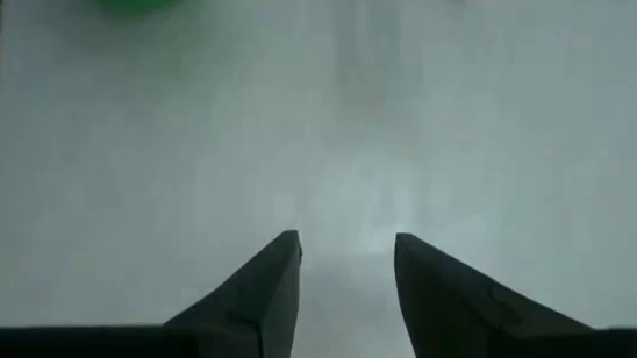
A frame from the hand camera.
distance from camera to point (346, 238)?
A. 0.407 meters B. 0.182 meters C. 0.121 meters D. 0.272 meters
D
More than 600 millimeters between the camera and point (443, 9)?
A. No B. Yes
A
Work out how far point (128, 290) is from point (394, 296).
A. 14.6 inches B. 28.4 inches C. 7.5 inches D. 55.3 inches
C
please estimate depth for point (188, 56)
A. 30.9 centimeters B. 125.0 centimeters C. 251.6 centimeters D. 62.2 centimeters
A
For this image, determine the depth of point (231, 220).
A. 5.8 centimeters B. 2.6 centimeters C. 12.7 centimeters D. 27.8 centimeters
D
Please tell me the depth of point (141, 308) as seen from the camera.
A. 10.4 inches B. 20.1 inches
A
